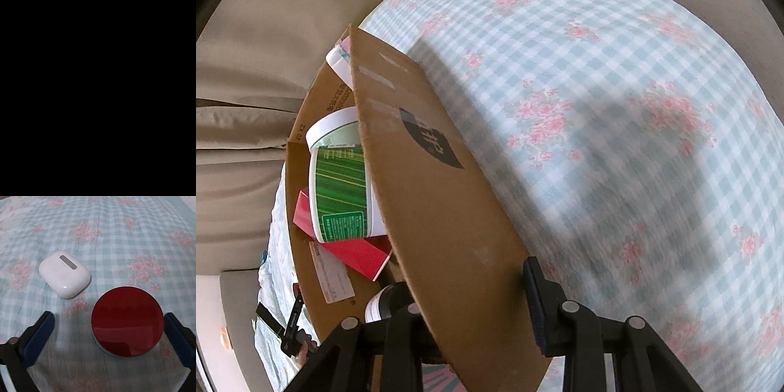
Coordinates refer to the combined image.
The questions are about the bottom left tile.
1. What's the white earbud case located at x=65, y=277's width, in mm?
42 millimeters
